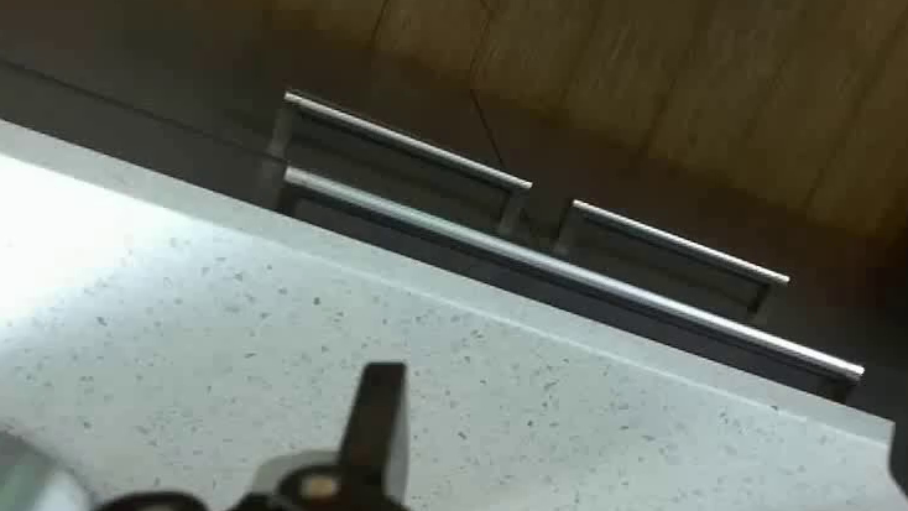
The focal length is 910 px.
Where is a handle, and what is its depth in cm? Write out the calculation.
Location: (725, 329)
Edge pixels: (283, 175), (859, 380)
Apparent span = √((859 - 283)² + (380 - 175)²) = 611 px
True span ≈ 32.6 cm
Depth = focal length × true span / apparent span = 910 × 32.6 / 611 = 48.6 cm
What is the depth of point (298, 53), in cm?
88.3
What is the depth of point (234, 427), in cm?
39.9
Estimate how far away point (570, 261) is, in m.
0.514
